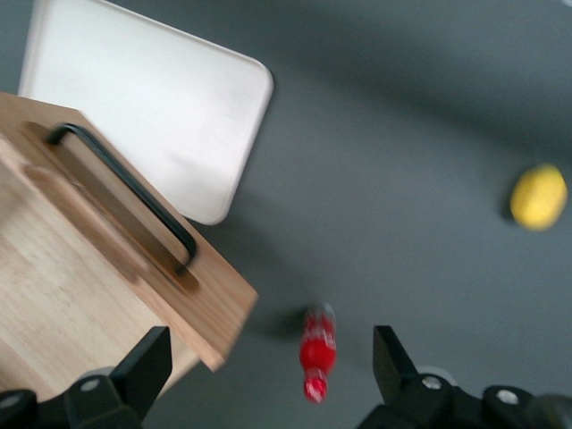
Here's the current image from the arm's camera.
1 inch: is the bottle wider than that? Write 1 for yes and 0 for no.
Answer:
1
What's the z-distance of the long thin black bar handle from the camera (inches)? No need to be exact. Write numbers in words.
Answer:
ten inches
